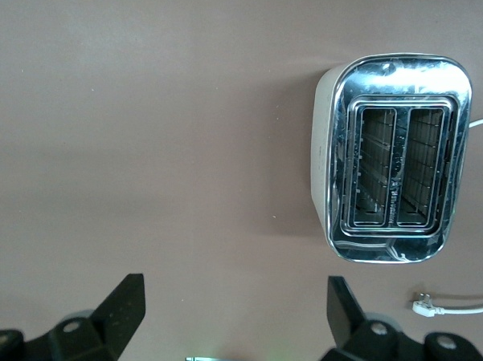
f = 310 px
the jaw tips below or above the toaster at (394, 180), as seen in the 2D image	below
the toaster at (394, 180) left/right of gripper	right
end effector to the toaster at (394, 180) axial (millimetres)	200
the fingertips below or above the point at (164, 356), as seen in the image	above
